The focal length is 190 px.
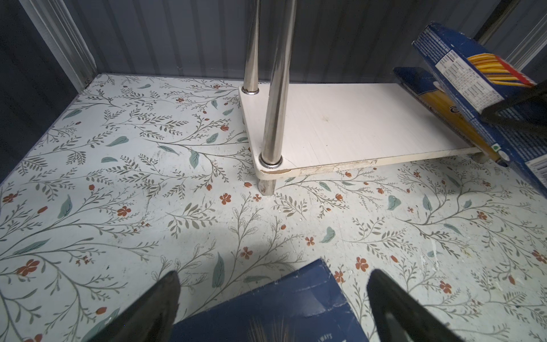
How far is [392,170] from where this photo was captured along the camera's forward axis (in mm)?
352

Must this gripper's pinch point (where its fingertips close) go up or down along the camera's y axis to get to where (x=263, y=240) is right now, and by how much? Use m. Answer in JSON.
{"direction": "down", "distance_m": 0.033}

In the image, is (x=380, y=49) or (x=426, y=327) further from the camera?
(x=380, y=49)

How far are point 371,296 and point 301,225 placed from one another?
0.17 m

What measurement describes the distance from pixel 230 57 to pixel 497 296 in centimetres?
62.7

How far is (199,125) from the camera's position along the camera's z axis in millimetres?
366

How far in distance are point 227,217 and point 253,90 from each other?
204mm

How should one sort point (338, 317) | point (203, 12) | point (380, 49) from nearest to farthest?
point (338, 317)
point (203, 12)
point (380, 49)

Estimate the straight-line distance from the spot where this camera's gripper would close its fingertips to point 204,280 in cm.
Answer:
15.3

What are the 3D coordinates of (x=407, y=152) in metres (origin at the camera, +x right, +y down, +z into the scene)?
(0.199, -0.026, 0.286)

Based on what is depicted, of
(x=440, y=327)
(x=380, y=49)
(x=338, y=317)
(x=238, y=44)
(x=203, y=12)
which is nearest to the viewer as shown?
(x=440, y=327)

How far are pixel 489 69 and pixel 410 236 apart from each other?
0.773 ft

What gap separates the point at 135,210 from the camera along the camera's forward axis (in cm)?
25.0

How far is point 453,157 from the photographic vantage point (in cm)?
39.8

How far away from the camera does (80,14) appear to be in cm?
39.4

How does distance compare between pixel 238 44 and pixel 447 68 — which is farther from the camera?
pixel 238 44

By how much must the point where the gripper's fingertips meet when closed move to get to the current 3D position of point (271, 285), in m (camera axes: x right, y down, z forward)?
(-0.001, 0.033, 0.057)

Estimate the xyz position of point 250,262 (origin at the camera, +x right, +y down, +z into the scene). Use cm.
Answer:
(-2.8, 10.2, 22.8)

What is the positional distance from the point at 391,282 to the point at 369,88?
40.6 centimetres

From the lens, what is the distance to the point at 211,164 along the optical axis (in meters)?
0.31

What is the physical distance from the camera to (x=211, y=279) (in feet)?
0.70

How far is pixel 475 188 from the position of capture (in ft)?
1.14

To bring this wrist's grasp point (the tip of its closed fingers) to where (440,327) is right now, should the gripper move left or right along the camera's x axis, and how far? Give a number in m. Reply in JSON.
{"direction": "right", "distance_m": 0.055}

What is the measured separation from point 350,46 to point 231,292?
1.926 ft

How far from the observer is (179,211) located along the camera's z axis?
0.843 feet

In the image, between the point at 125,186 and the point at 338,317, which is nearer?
the point at 338,317

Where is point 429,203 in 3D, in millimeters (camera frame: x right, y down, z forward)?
(257, 49, 316)
